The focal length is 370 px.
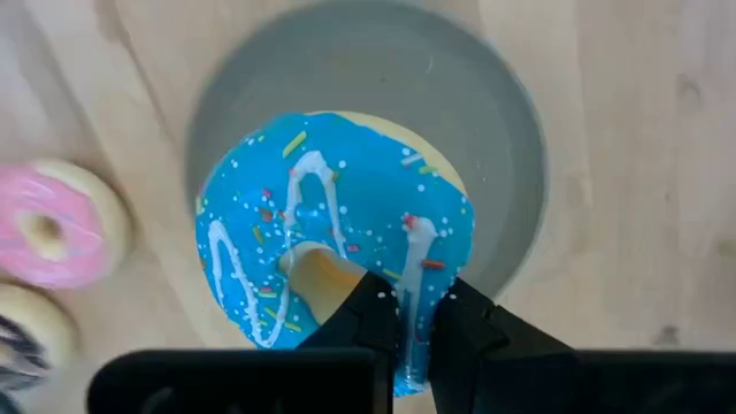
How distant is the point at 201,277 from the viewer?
0.867 feet

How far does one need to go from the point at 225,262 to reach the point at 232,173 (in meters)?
0.026

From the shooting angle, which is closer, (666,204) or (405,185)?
(405,185)

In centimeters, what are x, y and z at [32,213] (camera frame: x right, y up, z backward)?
(-21.3, -0.3, -23.2)

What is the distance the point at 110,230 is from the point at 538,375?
0.275m

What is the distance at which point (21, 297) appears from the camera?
0.263 m

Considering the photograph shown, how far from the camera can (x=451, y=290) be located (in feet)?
0.268

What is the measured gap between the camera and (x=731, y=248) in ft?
0.747

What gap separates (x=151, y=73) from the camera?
0.723 ft

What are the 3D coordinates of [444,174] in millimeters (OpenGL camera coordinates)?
(16, 7, -80)

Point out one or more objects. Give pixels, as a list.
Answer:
- larger blue-iced donut (335, 265)

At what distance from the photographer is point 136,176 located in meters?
0.243

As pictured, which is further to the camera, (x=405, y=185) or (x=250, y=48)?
(x=250, y=48)

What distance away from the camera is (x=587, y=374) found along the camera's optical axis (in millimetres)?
35

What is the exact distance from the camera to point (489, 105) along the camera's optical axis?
0.677 feet

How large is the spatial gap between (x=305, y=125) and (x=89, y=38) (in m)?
0.216

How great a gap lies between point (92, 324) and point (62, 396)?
0.087 meters

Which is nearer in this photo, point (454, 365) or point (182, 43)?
point (454, 365)
